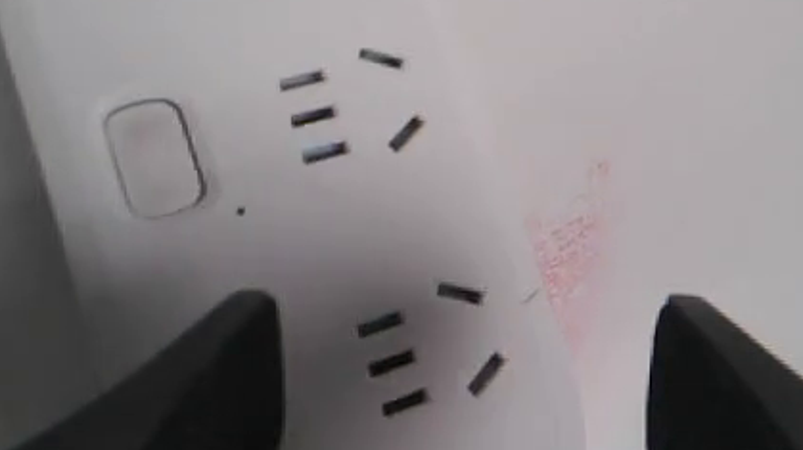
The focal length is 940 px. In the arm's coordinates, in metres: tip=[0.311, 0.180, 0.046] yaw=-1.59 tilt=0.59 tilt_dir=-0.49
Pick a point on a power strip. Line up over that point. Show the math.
Power strip: pixel (248, 119)
Spot straight below the gripper: (404, 389)
Gap right in the picture ≈ -0.026 m
Gap up in the picture ≈ 0.042 m
Picture right, in the arm's axes = (cos(yaw), sin(yaw)) = (cos(-1.59), sin(-1.59)) = (-0.019, -1.000)
Picture up, in the arm's axes = (-sin(yaw), cos(yaw)) = (1.000, -0.019)
Move = gap right * picture right + gap up * picture up = -0.026 * (-0.019, -1.000) + 0.042 * (1.000, -0.019) = (0.042, 0.025) m
New position = tip + move = (0.311, 0.180) + (0.042, 0.025) = (0.353, 0.205) m
Length of the move = sqrt(0.042^2 + 0.025^2) = 0.049 m
Lined up before the move (within 0.02 m)? 0.049 >= 0.02, so no
